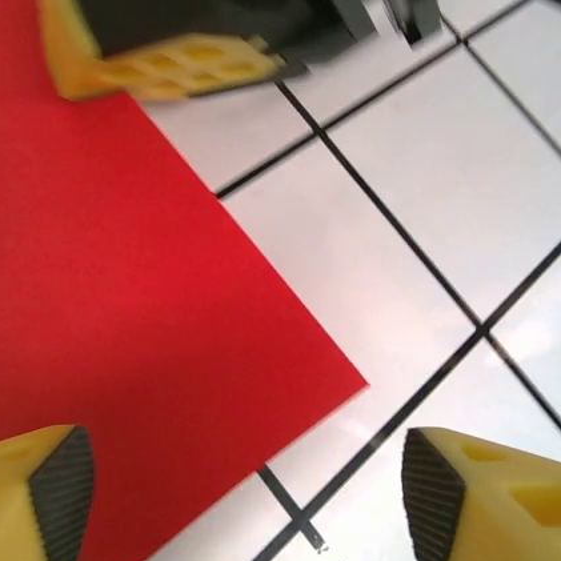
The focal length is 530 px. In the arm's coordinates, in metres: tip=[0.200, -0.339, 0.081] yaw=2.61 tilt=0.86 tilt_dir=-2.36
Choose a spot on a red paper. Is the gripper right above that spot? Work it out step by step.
Red paper: pixel (60, 275)
Spot straight below the gripper: (191, 453)
Offset right in the image: about -0.039 m
Offset up in the image: about 0.048 m
Image right, in the arm's axes = (cos(yaw), sin(yaw)) = (cos(2.61), sin(2.61)) = (-0.862, 0.507)
Image up, in the arm's axes = (-sin(yaw), cos(yaw)) = (-0.507, -0.862)
Move = offset right * image right + offset up * image up = -0.039 * (-0.862, 0.507) + 0.048 * (-0.507, -0.862) = (0.009, -0.061) m
Target = tip + move = (0.200, -0.339) + (0.009, -0.061) = (0.209, -0.400) m
Distance to move = sqrt(0.009^2 + (-0.061)^2) = 0.062 m
Lined up (within 0.02 m)? 0.062 >= 0.02, so no
